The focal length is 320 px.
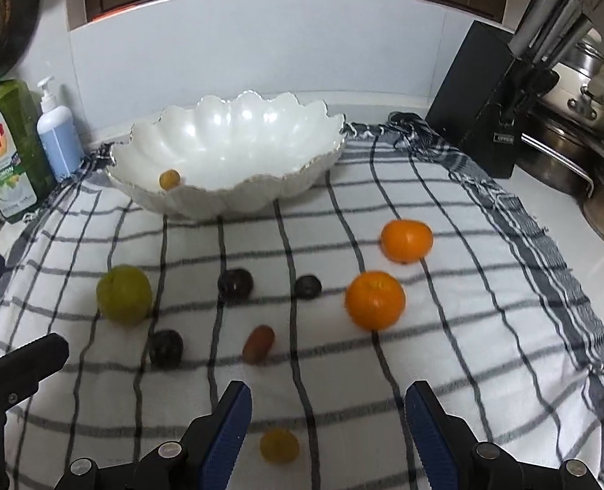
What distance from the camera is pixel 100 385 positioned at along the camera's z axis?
0.20 meters

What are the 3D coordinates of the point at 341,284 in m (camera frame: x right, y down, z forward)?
(0.033, 0.032, 0.268)

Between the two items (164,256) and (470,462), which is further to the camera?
(164,256)

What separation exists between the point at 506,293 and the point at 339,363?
179 mm

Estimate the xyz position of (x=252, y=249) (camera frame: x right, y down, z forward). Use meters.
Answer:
(-0.046, 0.004, 0.299)

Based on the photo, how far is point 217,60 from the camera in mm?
424

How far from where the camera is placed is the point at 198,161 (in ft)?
1.38

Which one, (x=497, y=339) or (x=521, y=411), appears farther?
(x=497, y=339)

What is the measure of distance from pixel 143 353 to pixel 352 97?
0.48 m

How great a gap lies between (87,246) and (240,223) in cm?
18.3

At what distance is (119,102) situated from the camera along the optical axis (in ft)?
1.39

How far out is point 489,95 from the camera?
0.35 m

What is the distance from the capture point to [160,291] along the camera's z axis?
0.864 feet

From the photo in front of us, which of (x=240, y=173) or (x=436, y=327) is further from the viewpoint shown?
(x=240, y=173)

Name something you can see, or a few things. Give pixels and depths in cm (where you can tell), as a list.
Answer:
- green dish soap bottle [6,149]
- reddish-brown oval fruit [258,344]: 21.3 cm
- blue pump bottle [58,135]
- small yellow fruit [279,446]: 15.7 cm
- white scalloped bowl [229,122]: 45.5 cm
- black knife block [487,101]: 35.6 cm

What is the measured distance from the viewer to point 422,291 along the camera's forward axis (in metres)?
0.26

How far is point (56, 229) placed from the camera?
34.1cm

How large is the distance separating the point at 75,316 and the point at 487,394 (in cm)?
35.3
